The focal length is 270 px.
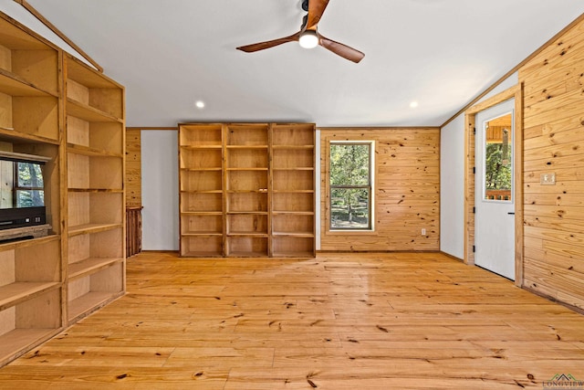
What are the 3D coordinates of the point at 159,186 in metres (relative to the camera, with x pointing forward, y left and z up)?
(4.98, 2.42, 0.15)

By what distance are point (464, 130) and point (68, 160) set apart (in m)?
5.12

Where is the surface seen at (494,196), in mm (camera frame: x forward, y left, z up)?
(3812, -2818, -25)

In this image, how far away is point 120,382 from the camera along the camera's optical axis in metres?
1.61

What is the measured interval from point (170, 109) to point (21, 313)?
3.20 m

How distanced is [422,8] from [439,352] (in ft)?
9.27

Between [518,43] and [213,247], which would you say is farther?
[213,247]

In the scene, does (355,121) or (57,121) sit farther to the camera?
(355,121)

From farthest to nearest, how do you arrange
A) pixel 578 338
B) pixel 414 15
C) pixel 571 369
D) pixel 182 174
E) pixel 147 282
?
pixel 182 174, pixel 147 282, pixel 414 15, pixel 578 338, pixel 571 369

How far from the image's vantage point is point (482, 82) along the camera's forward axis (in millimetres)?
3592

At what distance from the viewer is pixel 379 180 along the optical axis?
4.97 metres

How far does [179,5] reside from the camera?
96.9 inches

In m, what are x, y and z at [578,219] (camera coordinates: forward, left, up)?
(2.55, -2.67, -0.23)

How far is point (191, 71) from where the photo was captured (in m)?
3.44

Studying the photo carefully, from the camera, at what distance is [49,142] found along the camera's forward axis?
205cm

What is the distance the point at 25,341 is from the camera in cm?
195

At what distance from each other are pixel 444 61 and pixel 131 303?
429cm

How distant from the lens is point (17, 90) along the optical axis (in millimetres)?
2004

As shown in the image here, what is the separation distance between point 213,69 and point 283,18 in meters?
1.20

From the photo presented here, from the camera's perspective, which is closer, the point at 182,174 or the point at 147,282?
the point at 147,282

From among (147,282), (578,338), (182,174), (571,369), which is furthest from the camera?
(182,174)

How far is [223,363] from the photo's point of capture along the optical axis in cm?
178

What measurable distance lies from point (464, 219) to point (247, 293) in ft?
11.4
